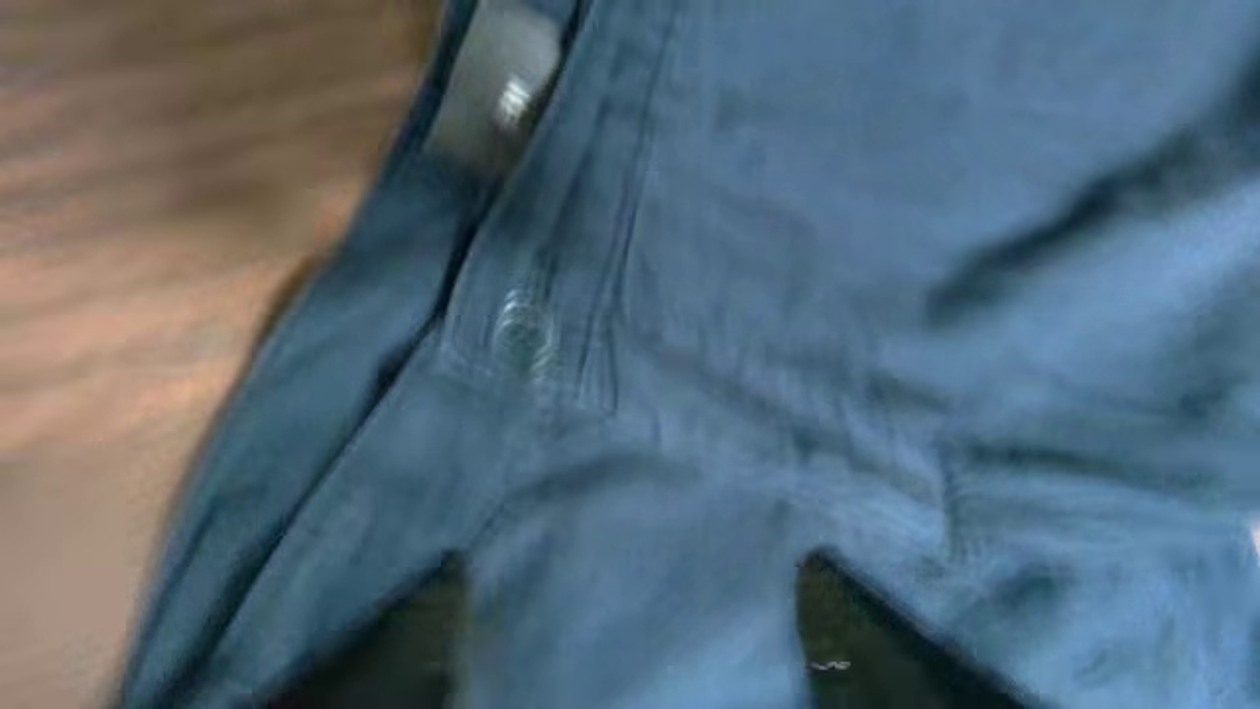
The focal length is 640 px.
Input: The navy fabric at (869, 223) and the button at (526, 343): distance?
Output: approx 0.111 m
